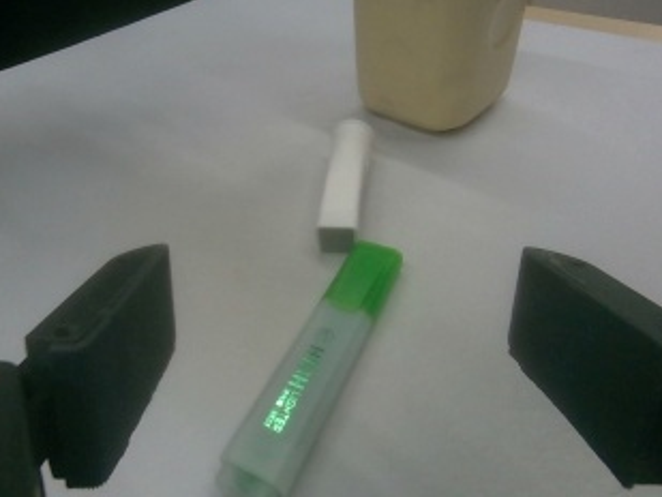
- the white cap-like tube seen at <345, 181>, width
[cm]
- 1.9 cm
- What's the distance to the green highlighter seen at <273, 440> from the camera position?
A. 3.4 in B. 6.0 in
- B. 6.0 in
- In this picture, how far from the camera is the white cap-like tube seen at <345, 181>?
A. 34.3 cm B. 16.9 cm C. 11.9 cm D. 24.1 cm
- D. 24.1 cm
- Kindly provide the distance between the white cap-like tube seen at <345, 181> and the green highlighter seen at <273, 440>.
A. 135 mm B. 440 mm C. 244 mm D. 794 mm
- A. 135 mm
